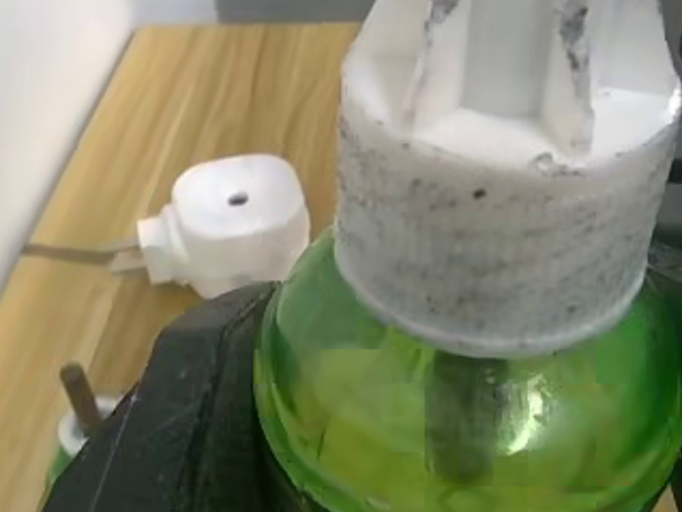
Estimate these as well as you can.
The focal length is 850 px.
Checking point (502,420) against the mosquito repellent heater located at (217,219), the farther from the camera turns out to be the mosquito repellent heater located at (217,219).
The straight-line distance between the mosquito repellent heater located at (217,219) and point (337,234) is 27.1cm.
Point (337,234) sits 6.8cm from the camera.
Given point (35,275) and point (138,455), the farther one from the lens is point (35,275).
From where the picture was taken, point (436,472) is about 6.7cm away.
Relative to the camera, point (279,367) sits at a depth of 7.4cm.
